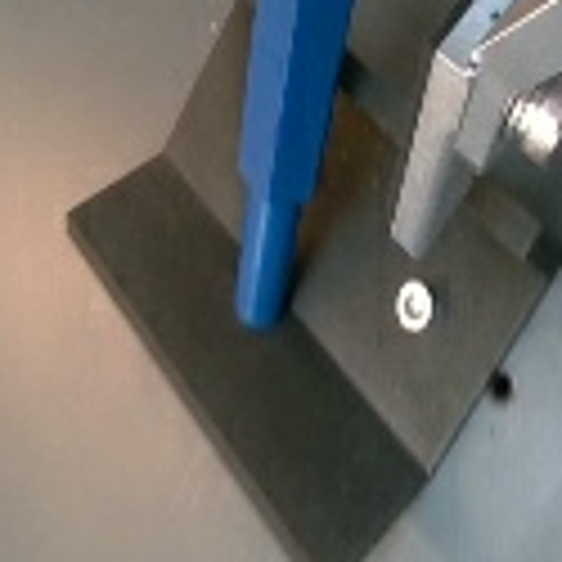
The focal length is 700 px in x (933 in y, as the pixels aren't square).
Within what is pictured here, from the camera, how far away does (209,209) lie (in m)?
0.235

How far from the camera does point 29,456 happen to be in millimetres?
277

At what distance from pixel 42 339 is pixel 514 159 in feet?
0.603

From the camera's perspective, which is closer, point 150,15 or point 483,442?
point 483,442

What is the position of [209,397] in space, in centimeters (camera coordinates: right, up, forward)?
(-2.0, -2.4, 19.8)

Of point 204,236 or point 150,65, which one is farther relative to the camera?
point 150,65

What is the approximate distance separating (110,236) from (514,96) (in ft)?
0.496

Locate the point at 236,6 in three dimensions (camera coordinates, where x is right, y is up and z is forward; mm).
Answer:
(-16, 71, 235)

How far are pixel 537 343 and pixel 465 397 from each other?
0.071 feet

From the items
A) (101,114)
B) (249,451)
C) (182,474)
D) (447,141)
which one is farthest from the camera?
(101,114)

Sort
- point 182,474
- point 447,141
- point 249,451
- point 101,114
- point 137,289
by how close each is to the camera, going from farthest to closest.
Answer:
point 101,114 > point 182,474 > point 137,289 > point 249,451 > point 447,141

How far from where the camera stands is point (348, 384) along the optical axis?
209mm

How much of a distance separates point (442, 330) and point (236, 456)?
62 millimetres

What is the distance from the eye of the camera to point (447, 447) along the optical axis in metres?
0.199

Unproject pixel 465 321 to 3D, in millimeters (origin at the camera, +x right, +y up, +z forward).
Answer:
(49, -8, 196)

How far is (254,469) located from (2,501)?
5.71 inches

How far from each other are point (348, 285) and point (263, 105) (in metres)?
0.063

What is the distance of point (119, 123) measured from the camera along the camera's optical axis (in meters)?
0.265

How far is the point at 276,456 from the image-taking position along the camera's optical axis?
0.193 meters

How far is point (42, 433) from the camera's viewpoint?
27.4 cm

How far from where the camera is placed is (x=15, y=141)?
29.2 cm

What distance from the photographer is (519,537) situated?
0.194 meters

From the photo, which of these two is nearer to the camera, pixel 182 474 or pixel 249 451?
pixel 249 451
